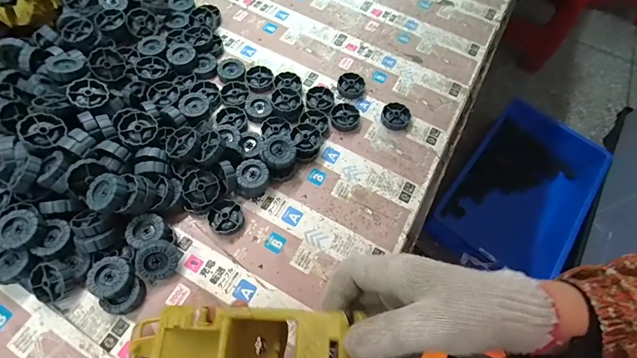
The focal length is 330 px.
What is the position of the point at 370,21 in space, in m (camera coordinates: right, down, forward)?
(0.084, -0.255, 0.528)

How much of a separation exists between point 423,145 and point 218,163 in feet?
0.857

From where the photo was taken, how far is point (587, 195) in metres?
1.089

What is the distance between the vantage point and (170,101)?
416mm

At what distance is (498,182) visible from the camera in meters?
1.127

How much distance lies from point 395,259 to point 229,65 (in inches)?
13.91

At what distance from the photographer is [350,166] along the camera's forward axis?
415 millimetres

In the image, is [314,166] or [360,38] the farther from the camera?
[360,38]

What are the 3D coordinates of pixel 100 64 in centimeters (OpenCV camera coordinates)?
(-26.9, -14.1, 40.2)

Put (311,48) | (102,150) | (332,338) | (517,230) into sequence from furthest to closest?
(517,230) > (311,48) > (102,150) > (332,338)

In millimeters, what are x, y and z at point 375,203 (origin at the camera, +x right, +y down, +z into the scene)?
(68, 29, 394)

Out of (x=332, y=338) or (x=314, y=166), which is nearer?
(x=332, y=338)

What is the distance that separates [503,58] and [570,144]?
1.379ft

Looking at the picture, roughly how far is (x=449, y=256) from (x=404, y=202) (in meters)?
0.819

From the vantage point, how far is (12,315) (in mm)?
317

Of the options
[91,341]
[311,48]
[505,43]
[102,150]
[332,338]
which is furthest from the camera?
[505,43]

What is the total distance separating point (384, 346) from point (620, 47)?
1.602m

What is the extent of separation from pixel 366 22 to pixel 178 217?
41.2 centimetres

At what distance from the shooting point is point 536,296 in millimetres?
244

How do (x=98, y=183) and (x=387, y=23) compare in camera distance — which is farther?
(x=387, y=23)

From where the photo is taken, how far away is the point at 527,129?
1.149m

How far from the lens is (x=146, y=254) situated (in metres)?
0.319

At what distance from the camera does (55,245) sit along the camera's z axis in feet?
1.060
